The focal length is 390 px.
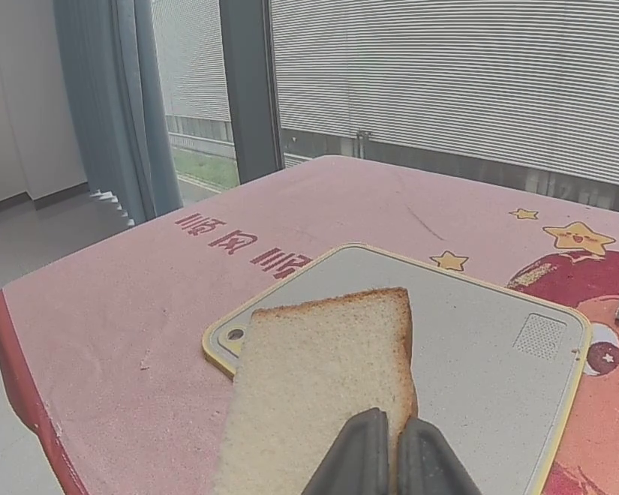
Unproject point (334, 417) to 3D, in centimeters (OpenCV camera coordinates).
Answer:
(0.5, 4.2, 9.4)

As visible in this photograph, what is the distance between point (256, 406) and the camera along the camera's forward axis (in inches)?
4.05

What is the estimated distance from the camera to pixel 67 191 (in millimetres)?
3142

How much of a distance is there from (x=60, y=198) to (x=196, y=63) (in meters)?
2.161

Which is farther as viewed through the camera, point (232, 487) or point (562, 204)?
point (562, 204)

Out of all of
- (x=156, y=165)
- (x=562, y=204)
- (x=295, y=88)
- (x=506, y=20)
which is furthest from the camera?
(x=156, y=165)

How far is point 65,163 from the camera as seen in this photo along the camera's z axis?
3.067m

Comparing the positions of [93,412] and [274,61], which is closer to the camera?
[93,412]

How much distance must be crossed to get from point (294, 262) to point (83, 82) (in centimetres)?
245.7

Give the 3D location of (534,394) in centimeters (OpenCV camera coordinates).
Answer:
(13.9, 9.7, 21.5)

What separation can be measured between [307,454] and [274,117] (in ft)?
4.933

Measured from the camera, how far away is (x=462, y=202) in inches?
19.55

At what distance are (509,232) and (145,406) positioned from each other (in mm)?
396

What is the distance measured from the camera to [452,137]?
3.262 feet

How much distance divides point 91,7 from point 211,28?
801mm

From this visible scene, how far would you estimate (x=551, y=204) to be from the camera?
46.1cm

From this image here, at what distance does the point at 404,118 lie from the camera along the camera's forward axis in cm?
108.3

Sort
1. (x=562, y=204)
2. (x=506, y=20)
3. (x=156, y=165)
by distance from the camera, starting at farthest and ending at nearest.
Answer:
(x=156, y=165)
(x=506, y=20)
(x=562, y=204)

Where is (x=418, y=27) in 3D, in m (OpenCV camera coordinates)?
(0.273, -0.595, 0.930)

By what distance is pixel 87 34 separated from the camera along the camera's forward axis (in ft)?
6.137

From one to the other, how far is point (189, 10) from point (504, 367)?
1.902 meters

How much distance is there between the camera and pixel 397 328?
0.352 ft

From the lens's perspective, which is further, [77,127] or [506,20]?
[77,127]
